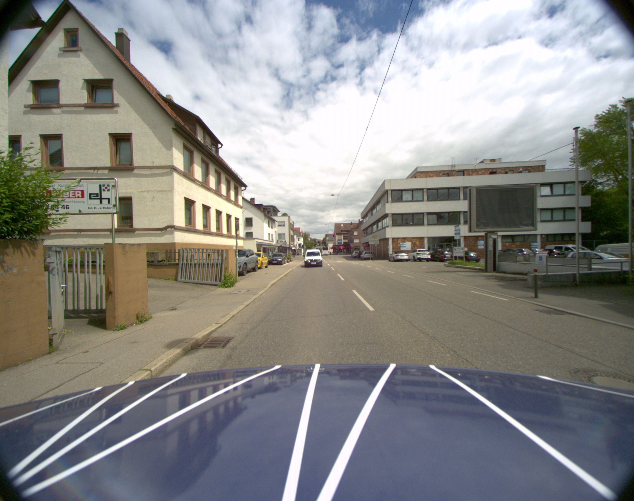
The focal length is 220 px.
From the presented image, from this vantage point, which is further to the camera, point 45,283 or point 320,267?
point 320,267

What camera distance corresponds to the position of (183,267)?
1036cm

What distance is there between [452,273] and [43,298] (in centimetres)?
1731

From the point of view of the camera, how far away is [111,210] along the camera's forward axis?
172 inches

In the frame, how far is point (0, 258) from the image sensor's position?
8.89 ft

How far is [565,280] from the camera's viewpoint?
794 centimetres

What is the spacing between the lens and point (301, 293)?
8974mm

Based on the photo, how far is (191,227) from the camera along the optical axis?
12.8 metres

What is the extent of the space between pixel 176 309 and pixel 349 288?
6494 millimetres

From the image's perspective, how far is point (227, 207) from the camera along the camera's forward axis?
56.6 ft

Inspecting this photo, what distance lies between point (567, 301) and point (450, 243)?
2964 centimetres

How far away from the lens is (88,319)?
4.94 meters

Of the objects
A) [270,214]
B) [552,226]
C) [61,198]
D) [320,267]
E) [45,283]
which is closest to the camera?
[45,283]

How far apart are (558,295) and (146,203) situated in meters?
16.8

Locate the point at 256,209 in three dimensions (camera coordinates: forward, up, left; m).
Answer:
(41.79, 8.21, 11.65)

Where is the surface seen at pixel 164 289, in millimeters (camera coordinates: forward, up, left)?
(8983, -1456, 6217)

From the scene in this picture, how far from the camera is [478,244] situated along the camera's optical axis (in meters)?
32.9

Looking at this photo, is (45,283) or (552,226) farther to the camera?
(552,226)

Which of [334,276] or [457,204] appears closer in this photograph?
[334,276]

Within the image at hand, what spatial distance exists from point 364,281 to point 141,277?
9.47 m

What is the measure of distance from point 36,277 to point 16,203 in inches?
40.4

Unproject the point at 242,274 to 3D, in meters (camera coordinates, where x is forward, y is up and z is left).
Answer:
(12.72, -1.23, 4.36)

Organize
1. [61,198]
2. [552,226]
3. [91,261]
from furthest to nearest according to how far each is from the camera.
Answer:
[552,226], [91,261], [61,198]
